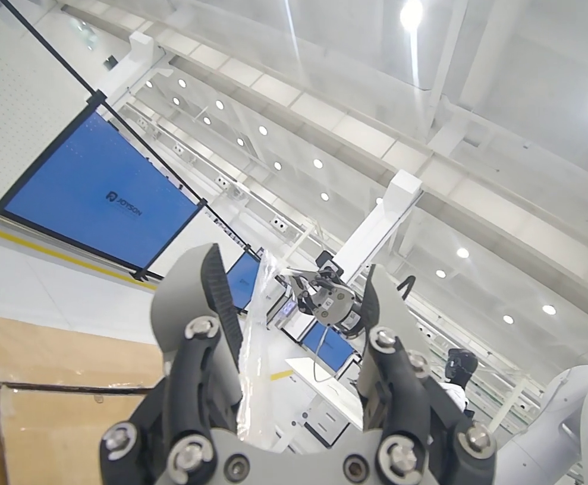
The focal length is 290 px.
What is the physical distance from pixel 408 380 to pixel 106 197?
2867 millimetres

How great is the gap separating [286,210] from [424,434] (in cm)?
718.5

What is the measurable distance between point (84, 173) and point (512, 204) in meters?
6.191

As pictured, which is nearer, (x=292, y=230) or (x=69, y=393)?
(x=69, y=393)

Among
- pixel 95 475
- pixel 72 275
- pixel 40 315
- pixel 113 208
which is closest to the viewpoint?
pixel 95 475

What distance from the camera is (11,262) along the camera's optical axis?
1.678 metres

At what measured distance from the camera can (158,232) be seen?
302.8 centimetres

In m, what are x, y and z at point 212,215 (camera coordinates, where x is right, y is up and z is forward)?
(-0.997, 0.332, 3.544)

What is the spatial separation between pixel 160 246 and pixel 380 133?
467.9 centimetres

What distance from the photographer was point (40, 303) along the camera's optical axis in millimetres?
1545

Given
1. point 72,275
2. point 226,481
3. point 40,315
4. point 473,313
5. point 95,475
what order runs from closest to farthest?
point 226,481, point 95,475, point 40,315, point 72,275, point 473,313

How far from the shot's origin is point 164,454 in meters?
0.063

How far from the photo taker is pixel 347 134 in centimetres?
583.1

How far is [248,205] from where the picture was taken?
7208mm

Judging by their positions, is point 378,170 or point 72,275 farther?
point 378,170

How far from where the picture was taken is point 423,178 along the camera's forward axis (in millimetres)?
5423

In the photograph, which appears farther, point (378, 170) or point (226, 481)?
point (378, 170)

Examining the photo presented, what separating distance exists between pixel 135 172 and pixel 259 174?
4.963 meters

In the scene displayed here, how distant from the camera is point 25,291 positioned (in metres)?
1.532

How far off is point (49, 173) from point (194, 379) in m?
2.637

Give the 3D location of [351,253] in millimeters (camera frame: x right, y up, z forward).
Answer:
(1206, -233, 5950)

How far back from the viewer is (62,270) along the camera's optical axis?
2052mm

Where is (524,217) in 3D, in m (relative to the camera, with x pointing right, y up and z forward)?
(4.065, 0.458, 4.850)
